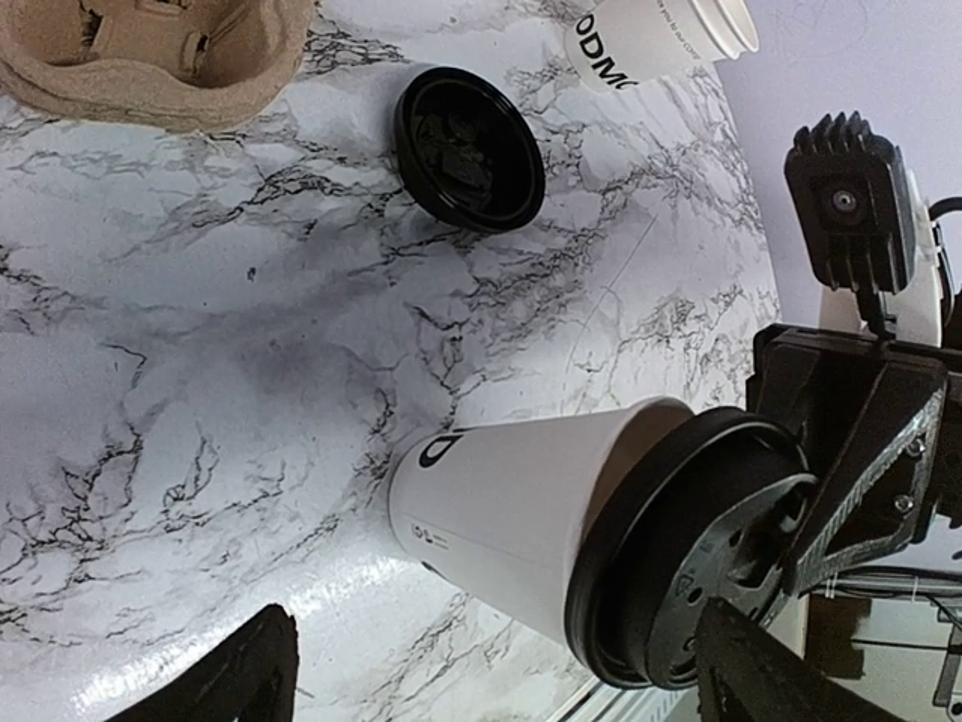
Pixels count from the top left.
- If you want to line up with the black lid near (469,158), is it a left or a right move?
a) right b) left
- b)
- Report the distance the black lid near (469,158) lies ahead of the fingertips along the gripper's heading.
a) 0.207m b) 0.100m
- a)
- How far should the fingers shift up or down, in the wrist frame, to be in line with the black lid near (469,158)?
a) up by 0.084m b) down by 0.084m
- a)
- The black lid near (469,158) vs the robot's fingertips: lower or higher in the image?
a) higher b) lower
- a)
